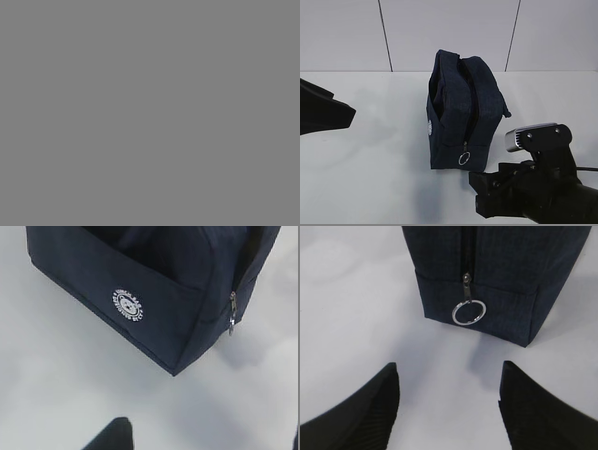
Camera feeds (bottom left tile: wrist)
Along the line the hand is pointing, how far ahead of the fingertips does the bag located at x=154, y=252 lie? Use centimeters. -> 20.8
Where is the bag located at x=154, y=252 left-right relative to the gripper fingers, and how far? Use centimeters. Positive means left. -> +4.3
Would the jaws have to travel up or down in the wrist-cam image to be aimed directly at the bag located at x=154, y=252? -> up
